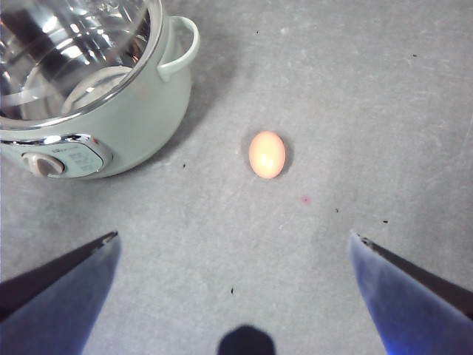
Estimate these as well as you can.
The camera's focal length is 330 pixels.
If the arm slides the egg at (267, 154) to the left in the image, does that move it toward or away from the lid?
=> Toward
If a divider is placed between the egg at (267, 154) and the lid, on which side of it in the image does the lid end up, left or right?
=> Left
If the camera turned toward the pot at (96, 73) and badly overshot, from which edge of the view would the pot at (96, 73) leave, left or right?
=> Right
